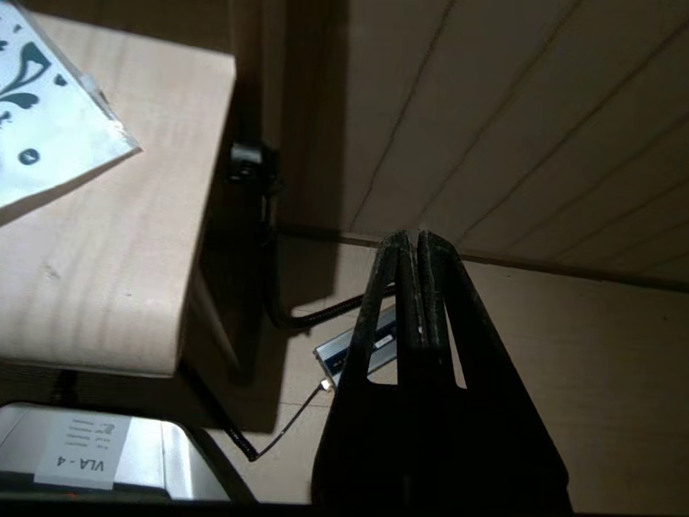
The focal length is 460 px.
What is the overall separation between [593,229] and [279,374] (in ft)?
2.68

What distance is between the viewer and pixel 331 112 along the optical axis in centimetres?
70.2

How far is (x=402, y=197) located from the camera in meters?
0.95

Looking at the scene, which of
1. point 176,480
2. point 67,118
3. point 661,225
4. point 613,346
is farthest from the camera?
point 613,346

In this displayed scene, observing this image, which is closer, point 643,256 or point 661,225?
point 661,225

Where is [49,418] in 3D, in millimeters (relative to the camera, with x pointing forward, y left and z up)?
(689, 422, -230)

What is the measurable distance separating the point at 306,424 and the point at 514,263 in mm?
687

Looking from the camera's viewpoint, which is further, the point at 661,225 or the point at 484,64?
the point at 661,225

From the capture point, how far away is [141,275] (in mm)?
270

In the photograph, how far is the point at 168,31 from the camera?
0.33m

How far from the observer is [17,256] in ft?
0.86

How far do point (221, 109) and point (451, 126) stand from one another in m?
0.46

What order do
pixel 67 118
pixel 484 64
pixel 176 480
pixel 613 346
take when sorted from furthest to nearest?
pixel 613 346
pixel 176 480
pixel 484 64
pixel 67 118

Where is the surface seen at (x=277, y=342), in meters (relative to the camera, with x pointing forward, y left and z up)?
(1.211, 0.171, -0.216)

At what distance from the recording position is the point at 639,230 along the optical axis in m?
0.93

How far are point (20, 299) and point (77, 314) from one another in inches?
1.17

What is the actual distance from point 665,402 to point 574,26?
1.11 meters

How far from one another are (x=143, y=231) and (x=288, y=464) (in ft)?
3.21

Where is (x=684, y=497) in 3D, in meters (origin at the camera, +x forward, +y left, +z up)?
(1.096, -0.852, -0.600)

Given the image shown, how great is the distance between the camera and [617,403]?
115.8 centimetres

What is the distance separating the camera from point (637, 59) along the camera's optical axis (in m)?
0.51

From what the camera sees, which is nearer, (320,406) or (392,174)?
(392,174)

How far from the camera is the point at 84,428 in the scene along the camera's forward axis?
689 millimetres
